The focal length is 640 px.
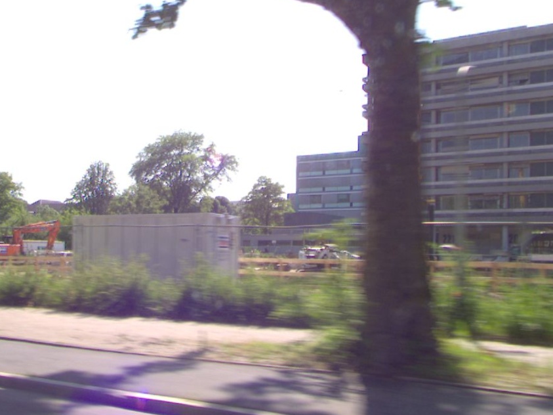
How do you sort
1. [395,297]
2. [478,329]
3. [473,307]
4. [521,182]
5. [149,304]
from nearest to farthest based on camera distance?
[395,297]
[478,329]
[473,307]
[149,304]
[521,182]

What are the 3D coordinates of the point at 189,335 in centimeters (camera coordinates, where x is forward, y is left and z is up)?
(1019, 140, -198)

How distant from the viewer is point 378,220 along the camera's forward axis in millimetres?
8160

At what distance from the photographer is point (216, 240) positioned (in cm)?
2228

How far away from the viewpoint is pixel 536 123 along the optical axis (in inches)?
3286

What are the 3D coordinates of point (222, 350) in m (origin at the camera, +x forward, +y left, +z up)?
(8.85, 0.76, -1.90)

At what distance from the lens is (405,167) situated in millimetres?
8192

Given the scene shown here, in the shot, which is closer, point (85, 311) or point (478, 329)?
point (478, 329)

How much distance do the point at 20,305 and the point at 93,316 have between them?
2628 millimetres

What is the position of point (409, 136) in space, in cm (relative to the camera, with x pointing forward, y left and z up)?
(826, -157, 82)

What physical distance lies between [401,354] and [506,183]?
81696 mm

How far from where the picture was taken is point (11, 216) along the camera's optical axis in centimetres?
7529

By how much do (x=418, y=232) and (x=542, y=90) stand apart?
3287 inches

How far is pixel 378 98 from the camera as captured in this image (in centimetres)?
837

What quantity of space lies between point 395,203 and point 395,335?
153cm

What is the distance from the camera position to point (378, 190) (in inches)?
324

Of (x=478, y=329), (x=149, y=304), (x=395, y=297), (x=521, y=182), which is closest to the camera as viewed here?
(x=395, y=297)

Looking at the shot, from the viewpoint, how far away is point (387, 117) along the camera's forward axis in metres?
8.30

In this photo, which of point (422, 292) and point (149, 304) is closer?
point (422, 292)

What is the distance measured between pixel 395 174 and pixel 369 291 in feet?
4.61

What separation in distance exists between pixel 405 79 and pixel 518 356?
390 cm

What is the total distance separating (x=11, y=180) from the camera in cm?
6994

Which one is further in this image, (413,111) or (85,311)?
(85,311)
